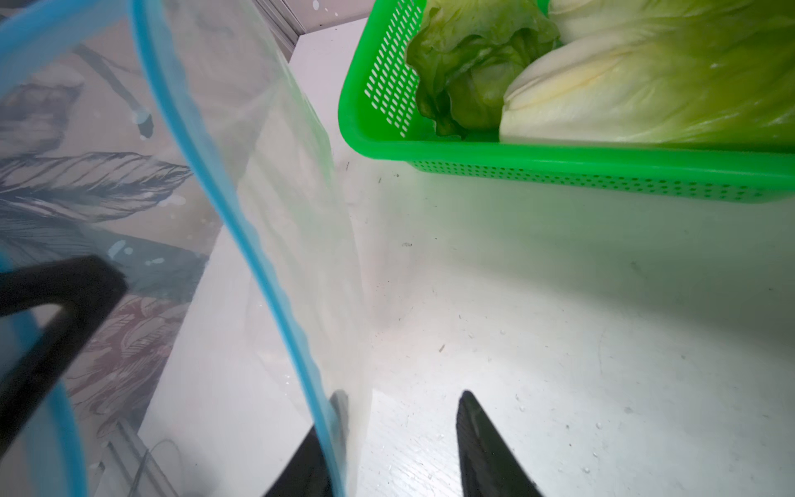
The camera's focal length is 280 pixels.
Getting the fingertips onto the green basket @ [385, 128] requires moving 0.017 m left, 0.059 m up and 0.262 m forward.
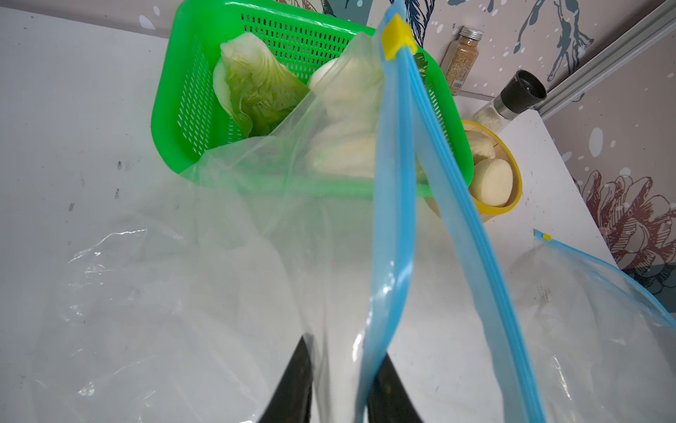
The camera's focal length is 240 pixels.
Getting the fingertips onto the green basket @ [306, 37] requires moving 0.044 m left, 0.138 m up and 0.354 m forward.
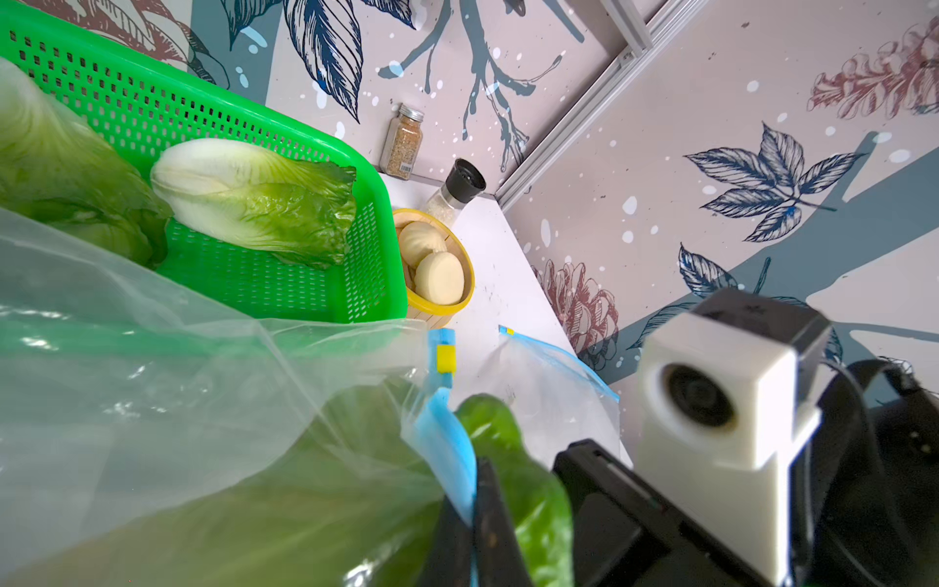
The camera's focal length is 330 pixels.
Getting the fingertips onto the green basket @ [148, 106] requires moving 0.303 m left, 0.090 m up and 0.289 m forward.
